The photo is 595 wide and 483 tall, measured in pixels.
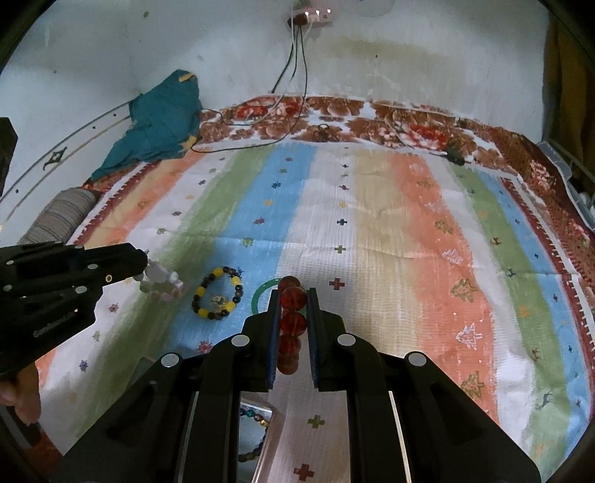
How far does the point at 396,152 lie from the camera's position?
570 mm

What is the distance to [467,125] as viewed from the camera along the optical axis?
638mm

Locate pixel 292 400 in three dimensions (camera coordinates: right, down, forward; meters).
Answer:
(-0.005, 0.160, 0.192)

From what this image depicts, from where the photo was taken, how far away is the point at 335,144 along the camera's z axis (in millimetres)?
615

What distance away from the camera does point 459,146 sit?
0.575 meters

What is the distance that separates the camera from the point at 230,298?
0.288 metres

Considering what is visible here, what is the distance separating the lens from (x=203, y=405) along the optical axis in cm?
4.7

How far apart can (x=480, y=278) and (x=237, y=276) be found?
0.372 m

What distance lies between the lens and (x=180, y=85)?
2.512 ft

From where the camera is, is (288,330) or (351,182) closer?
(288,330)

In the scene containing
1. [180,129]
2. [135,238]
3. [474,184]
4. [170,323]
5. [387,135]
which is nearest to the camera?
[170,323]

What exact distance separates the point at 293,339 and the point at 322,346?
4.1 centimetres

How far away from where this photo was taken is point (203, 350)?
0.770 feet

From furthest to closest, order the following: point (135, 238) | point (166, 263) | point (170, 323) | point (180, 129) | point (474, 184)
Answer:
point (180, 129) > point (474, 184) > point (135, 238) > point (166, 263) > point (170, 323)

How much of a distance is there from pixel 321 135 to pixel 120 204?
0.635m

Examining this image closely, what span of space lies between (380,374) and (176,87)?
3.891 feet

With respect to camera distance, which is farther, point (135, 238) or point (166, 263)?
point (135, 238)

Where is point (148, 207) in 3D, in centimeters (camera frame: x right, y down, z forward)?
(-35.0, -8.5, 45.3)

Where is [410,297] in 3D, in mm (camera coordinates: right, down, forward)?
(147, 70, 264)

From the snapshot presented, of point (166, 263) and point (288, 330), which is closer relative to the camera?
point (288, 330)

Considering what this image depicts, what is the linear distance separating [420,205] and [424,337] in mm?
268

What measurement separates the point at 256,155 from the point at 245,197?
0.198 metres

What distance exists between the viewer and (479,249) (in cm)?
31.1
